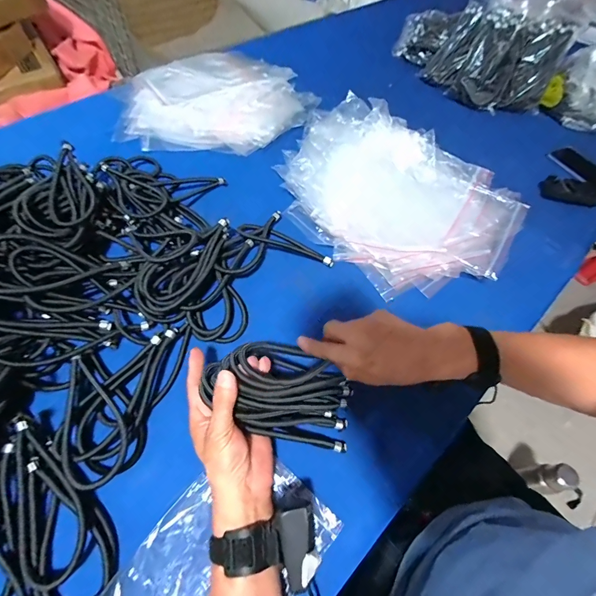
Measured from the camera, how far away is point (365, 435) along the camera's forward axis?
16.07 inches

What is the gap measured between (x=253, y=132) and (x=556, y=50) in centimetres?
76.7

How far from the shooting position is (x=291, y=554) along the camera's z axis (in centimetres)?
29.5

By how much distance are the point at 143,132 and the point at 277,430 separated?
689 mm

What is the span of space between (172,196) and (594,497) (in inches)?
62.05

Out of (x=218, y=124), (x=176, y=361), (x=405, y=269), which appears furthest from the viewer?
(x=218, y=124)

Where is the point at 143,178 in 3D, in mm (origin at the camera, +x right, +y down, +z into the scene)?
(-280, -214, 613)

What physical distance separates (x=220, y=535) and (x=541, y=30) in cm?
116.8

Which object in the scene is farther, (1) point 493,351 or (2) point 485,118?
(2) point 485,118

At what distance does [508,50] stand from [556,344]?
2.575 feet

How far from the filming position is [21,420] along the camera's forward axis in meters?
0.370

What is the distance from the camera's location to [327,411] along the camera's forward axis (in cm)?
41.2

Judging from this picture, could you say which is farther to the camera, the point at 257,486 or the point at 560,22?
the point at 560,22

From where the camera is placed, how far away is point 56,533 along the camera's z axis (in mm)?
346

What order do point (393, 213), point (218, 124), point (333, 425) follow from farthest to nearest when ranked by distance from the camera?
point (218, 124)
point (393, 213)
point (333, 425)

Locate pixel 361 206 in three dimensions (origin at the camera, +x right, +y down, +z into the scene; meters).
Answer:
(0.109, -0.157, 0.581)

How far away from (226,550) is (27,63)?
1680 millimetres

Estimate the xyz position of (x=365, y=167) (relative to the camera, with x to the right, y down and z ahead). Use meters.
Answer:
(0.118, -0.229, 0.597)

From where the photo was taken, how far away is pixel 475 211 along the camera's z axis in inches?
22.28

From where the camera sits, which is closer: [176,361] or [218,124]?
[176,361]

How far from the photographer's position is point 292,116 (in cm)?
75.8

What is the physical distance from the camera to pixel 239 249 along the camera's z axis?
548mm

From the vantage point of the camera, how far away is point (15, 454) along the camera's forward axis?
0.362 metres
